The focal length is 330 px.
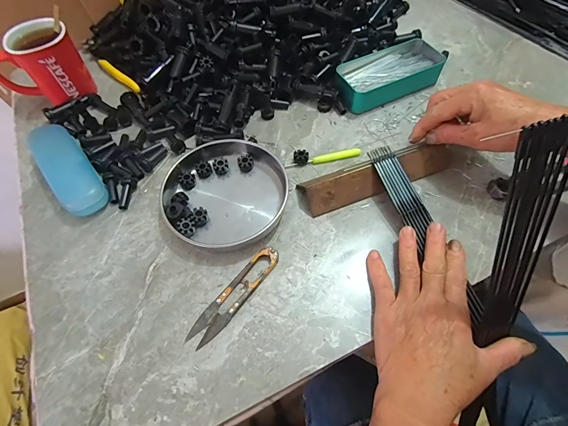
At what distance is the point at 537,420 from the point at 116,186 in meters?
0.63

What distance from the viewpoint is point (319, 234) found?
36.3 centimetres

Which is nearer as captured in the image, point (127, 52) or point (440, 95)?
point (440, 95)

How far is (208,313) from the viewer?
31.8 cm

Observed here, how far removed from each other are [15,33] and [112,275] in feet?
1.17

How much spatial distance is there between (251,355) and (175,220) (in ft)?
0.53

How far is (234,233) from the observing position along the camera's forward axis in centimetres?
36.4

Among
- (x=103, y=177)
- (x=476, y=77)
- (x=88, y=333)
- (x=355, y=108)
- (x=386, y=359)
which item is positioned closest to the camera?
(x=386, y=359)

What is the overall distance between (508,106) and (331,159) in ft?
0.62

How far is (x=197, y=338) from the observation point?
0.31 meters

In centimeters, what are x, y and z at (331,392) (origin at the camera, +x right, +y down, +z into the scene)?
(6.7, 25.3, 45.8)

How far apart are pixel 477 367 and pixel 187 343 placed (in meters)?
0.26

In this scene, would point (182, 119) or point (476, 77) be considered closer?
point (182, 119)

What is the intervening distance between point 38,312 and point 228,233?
20.4cm

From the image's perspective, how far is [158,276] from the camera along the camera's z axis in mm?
341

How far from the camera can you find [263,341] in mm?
306

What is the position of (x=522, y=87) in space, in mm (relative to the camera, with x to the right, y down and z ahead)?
(361, -189, 492)

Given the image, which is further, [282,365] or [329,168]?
[329,168]

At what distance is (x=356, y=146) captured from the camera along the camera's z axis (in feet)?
1.41

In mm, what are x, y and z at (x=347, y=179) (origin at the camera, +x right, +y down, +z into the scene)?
(73, -39, 371)

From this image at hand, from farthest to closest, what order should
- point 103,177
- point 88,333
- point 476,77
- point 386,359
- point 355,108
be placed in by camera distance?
point 476,77 → point 355,108 → point 103,177 → point 88,333 → point 386,359

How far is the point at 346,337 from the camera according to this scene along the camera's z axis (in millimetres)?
306

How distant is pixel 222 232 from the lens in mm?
367
